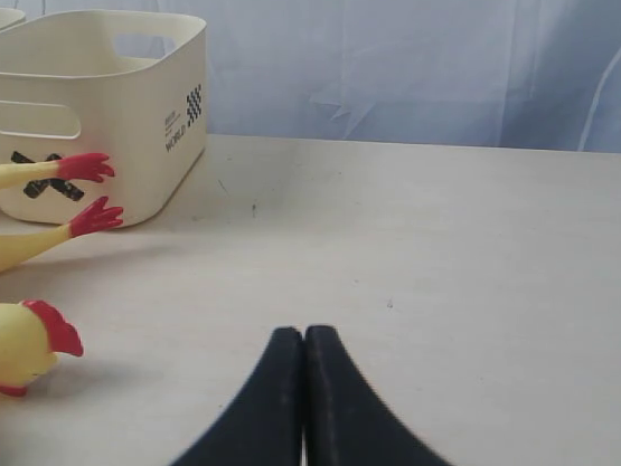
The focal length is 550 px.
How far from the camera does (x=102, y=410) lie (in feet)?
1.07

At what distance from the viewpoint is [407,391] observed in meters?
0.34

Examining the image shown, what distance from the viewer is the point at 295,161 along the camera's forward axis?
616mm

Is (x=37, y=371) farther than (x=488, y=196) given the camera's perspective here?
No

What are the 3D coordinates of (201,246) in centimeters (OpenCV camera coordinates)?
(-9.3, 1.1, 47.1)

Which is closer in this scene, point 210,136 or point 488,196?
point 488,196

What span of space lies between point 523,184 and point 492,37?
0.21m

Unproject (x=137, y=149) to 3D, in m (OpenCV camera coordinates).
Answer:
(-0.143, -0.069, 0.454)

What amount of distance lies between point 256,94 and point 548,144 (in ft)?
1.29

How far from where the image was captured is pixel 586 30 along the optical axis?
65.1 centimetres

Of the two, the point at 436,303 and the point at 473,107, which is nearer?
the point at 436,303

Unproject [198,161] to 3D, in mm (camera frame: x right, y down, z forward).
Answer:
(-124, -80, 610)

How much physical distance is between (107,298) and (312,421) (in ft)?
1.17

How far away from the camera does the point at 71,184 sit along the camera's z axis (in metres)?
0.46

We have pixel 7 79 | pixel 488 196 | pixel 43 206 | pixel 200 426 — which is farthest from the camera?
pixel 488 196

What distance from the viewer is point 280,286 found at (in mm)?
427

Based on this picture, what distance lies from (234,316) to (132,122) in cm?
17.8

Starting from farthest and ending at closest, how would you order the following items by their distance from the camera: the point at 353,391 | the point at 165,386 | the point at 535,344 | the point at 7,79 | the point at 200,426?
1. the point at 7,79
2. the point at 535,344
3. the point at 165,386
4. the point at 200,426
5. the point at 353,391

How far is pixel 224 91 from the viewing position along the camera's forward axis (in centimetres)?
76.7

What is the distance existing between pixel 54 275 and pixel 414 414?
0.957 ft

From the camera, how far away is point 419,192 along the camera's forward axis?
1.840 feet

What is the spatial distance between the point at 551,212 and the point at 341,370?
49.3 centimetres

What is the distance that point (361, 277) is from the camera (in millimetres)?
438
